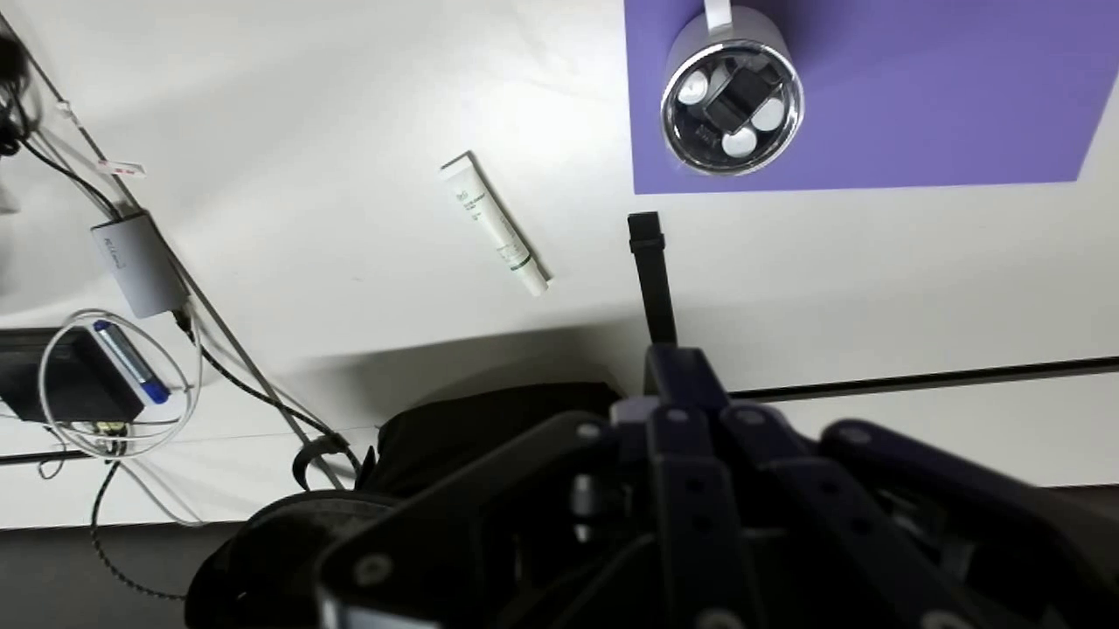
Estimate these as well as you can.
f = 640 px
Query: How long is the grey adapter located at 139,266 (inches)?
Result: 4.0 inches
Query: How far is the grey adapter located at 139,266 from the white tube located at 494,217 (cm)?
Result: 37.9 centimetres
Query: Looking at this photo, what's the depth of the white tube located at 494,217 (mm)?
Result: 569 millimetres
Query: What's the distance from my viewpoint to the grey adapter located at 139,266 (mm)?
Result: 651 millimetres
